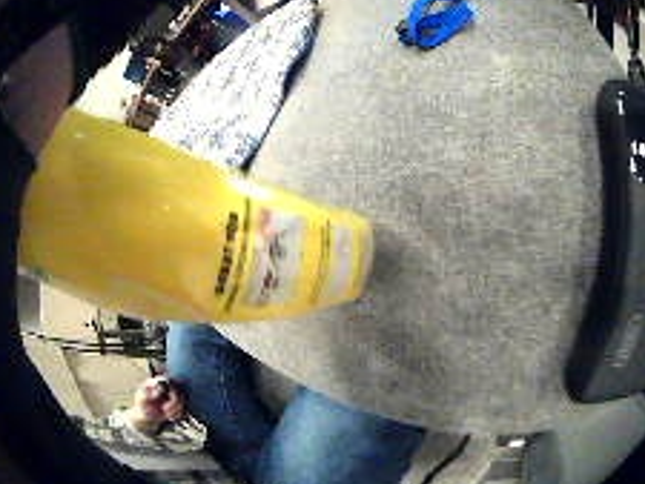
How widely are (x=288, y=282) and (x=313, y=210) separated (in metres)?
0.03

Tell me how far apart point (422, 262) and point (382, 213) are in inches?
1.57

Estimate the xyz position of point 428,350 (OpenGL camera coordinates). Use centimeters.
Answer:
(5.8, -6.5, -11.1)

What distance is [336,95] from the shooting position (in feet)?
0.54

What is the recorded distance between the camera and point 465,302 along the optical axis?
104 mm

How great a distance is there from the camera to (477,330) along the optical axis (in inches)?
3.87

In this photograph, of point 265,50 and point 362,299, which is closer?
point 362,299

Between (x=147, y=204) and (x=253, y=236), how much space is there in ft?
0.10

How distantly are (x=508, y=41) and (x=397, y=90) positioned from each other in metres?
0.11

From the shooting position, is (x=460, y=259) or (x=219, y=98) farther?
(x=219, y=98)

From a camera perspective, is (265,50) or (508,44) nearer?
(508,44)

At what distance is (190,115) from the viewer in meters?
0.23

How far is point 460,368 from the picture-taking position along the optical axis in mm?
100

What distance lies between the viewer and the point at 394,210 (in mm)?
132

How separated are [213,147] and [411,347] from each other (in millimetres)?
258

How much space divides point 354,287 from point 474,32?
0.23 meters

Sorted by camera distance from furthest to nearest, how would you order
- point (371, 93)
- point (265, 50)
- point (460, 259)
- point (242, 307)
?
point (265, 50), point (371, 93), point (460, 259), point (242, 307)

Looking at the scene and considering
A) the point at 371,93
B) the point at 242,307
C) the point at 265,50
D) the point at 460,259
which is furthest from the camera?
the point at 265,50

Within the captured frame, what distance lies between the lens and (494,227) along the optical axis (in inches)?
3.89

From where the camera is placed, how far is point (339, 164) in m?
0.16

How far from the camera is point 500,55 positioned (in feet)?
0.29

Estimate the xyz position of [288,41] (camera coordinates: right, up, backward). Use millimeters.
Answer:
(-45, 225, -177)

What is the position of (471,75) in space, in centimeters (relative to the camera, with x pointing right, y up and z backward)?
(11.0, 11.6, -10.4)
